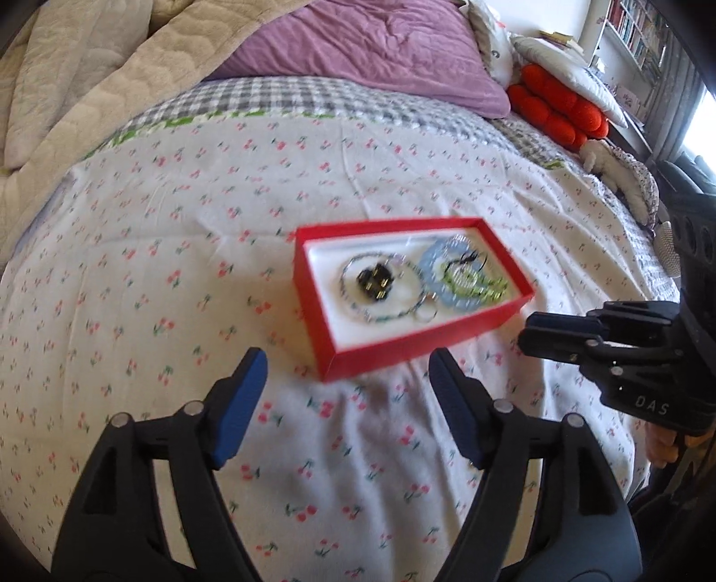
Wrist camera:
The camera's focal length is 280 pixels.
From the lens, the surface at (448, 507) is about 13.4 cm away.
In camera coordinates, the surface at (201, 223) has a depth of 22.0 cm.
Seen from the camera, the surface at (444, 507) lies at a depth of 13.4 cm.
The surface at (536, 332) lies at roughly 13.1 cm from the camera.
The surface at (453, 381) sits 8.9 cm from the camera.
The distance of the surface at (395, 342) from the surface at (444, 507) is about 12.9 cm.
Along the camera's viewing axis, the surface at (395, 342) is 14.8 cm out.
